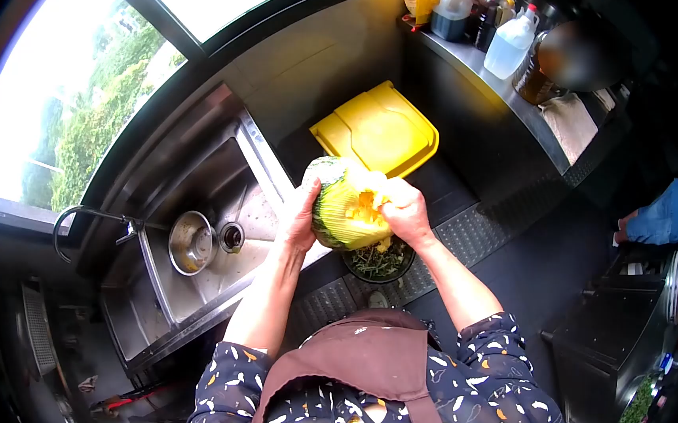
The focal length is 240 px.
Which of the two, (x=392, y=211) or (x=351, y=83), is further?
(x=351, y=83)

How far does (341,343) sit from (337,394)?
0.073 meters

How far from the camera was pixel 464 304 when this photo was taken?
0.993 ft

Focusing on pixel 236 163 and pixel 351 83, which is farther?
pixel 351 83

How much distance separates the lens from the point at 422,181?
1.364m

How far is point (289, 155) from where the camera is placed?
46.54 inches

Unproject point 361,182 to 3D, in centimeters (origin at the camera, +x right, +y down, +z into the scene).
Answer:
(3.6, -4.5, 38.2)

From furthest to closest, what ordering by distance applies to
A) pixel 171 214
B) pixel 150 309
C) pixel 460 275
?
pixel 150 309
pixel 171 214
pixel 460 275

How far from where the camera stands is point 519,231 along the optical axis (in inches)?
46.88

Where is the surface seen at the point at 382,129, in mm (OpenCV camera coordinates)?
(159, -306, 856)

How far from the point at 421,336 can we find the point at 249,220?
29.71 inches

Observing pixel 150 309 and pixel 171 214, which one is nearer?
pixel 171 214

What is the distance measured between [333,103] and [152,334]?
145.9cm

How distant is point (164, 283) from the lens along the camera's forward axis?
663 millimetres

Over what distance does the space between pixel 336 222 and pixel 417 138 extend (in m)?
0.614

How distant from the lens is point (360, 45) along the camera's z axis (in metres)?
0.797

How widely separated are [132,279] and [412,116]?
62.29 inches

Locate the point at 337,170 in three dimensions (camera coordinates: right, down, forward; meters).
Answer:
(-0.002, -0.063, 0.376)

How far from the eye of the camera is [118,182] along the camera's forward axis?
1.991 ft

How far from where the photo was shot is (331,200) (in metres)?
0.366

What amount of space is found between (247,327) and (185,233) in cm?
75.2

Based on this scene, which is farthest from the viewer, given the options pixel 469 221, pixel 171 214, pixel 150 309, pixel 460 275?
pixel 469 221

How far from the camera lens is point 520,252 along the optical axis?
46.21 inches
